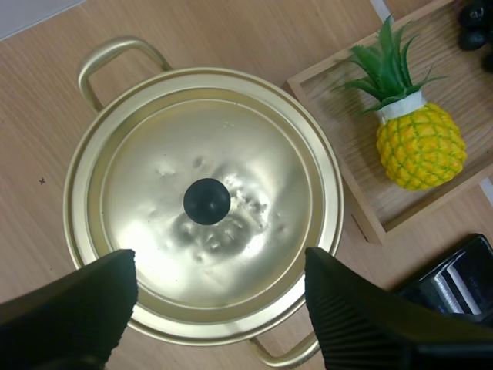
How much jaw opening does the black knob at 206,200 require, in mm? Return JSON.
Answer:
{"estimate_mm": 27}
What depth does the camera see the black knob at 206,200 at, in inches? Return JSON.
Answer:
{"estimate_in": 6.7}
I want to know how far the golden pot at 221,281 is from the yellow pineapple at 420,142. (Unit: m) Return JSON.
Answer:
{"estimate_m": 0.171}
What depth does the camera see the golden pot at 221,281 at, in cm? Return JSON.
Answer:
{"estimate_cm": 18.6}
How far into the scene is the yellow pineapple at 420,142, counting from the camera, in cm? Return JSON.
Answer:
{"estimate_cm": 21.7}
